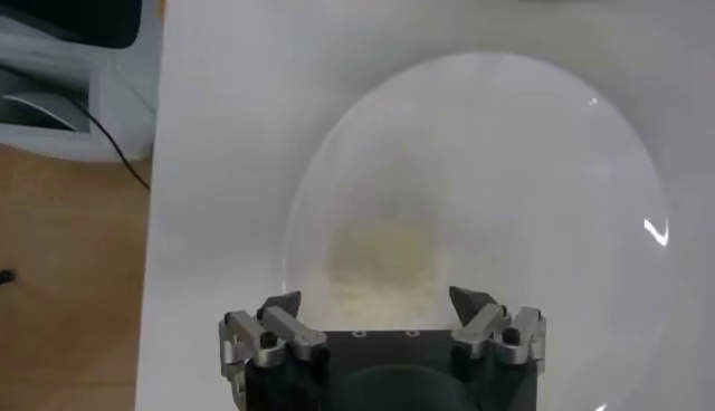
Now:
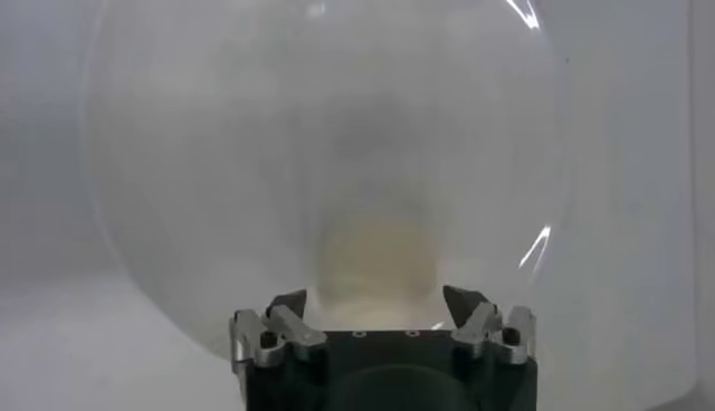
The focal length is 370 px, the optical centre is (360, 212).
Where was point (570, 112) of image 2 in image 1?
[673, 260]
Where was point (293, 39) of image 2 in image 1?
[443, 177]
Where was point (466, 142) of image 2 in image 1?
[570, 276]
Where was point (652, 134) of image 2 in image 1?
out of view
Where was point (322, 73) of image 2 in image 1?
[460, 205]
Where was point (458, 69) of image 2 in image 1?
[575, 214]
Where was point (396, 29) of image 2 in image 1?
[527, 176]
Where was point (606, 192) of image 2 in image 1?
[699, 339]
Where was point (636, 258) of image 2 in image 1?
out of view
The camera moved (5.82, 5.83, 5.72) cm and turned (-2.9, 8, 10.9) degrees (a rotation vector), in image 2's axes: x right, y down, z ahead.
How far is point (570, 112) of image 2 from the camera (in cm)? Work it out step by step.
Match in image 1: (673, 260)
Lens distortion: small
Without the rotation = (673, 260) rotated by (2.9, -8, -10.9) degrees = (594, 188)
Parallax in y = 188 - 112 = 76 px
Pixels from centre = 188 - 212 = -24 px
Depth = (focal length * move down - pixels from centre * move ahead) / parallax = (370 * 5.83 - (-24) * 5.72) / 76 = (2157.1 - (-137.28)) / 76 = 2294.38 / 76 = 30.2 cm
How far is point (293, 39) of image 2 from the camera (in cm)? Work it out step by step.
Match in image 1: (443, 177)
Lens distortion: small
Without the rotation = (443, 177) rotated by (2.9, -8, -10.9) degrees = (381, 149)
Parallax in y = 149 - 39 = 110 px
Pixels from centre = 149 - 212 = -63 px
Depth = (focal length * move down - pixels from centre * move ahead) / parallax = (370 * 5.83 - (-63) * 5.72) / 110 = (2157.1 - (-360.36)) / 110 = 2517.46 / 110 = 22.9 cm
